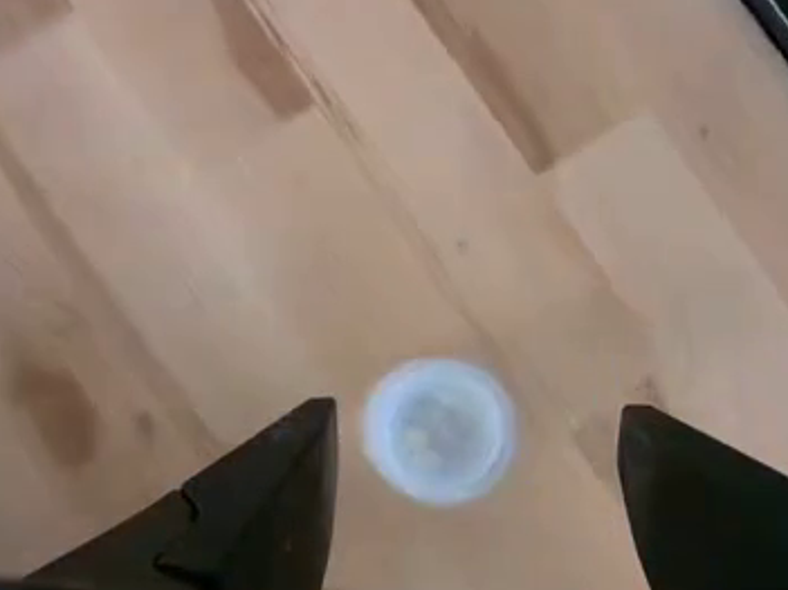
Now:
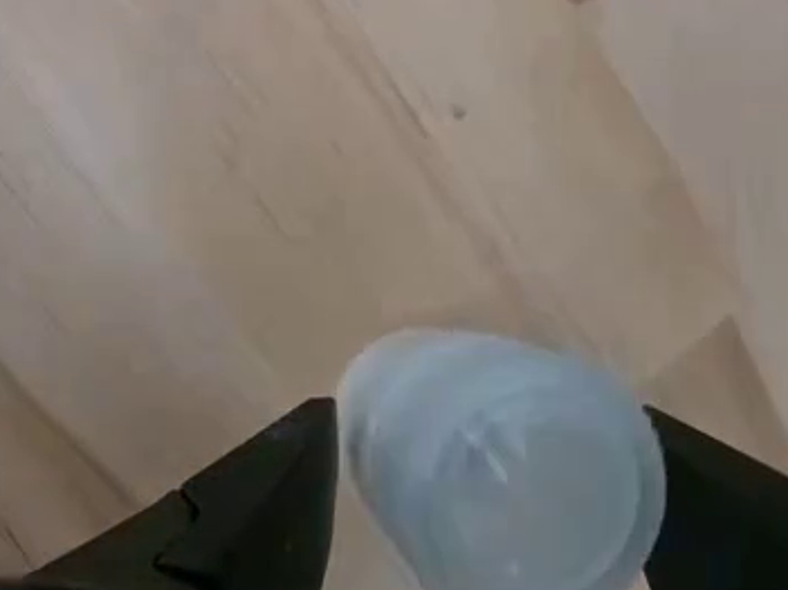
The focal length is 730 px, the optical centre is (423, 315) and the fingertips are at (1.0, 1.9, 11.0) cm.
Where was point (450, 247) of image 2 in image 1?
[454, 328]
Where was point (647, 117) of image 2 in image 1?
[588, 246]
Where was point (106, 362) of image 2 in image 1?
[244, 397]
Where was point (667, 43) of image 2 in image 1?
[602, 198]
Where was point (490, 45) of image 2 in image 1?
[482, 203]
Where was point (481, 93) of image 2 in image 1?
[476, 233]
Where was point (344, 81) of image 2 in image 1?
[388, 227]
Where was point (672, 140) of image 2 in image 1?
[606, 260]
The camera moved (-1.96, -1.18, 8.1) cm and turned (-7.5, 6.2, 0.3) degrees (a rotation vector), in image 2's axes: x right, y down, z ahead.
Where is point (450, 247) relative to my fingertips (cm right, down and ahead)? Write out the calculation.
In image 1: (454, 328)
Lens distortion: small
Corrected for the turn = (454, 328) rotated by (7.5, -6.2, -0.3) degrees = (375, 232)
Disparity in x = 375 − 450 = -75 px
Pixels from centre = 375 − 423 = -48 px
Depth = (focal length × move right − pixels from centre × move ahead) ÷ disparity = (730 × (-1.96) − (-48) × 8.1) ÷ (-75) = (-1430.8 − (-388.8)) ÷ (-75) = -1042 ÷ (-75) = 13.9 cm
Right of the camera = (x − centre x) × depth ÷ focal length = (450 − 423) × 13.9 ÷ 730 = 0.5 cm
Down from the camera = (y − centre y) × depth ÷ focal length = (247 − 315) × 13.9 ÷ 730 = -1.3 cm
Offset = (right, down, depth) − fingertips = (0.5, -1.3, 13.9) − (1.0, 1.9, 11.0) = (-0.5, -3.2, 2.9) cm
Would the fingertips close on that exact spot? no
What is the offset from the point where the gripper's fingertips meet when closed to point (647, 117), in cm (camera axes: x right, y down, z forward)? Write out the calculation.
In image 1: (588, 246)
Lens distortion: small
Corrected for the turn = (588, 246) rotated by (7.5, -6.2, -0.3) degrees = (509, 149)
Disparity in x = 509 − 647 = -138 px
Pixels from centre = 509 − 423 = 86 px
Depth = (focal length × move right − pixels from centre × move ahead) ÷ disparity = (730 × (-1.96) − 86 × 8.1) ÷ (-138) = (-1430.8 − 696.6) ÷ (-138) = -2127.4 ÷ (-138) = 15.4 cm
Right of the camera = (x − centre x) × depth ÷ focal length = (647 − 423) × 15.4 ÷ 730 = 4.7 cm
Down from the camera = (y − centre y) × depth ÷ focal length = (117 − 315) × 15.4 ÷ 730 = -4.2 cm
Offset = (right, down, depth) − fingertips = (4.7, -4.2, 15.4) − (1.0, 1.9, 11.0) = (3.7, -6.1, 4.4) cm
Would the fingertips close on that exact spot? no
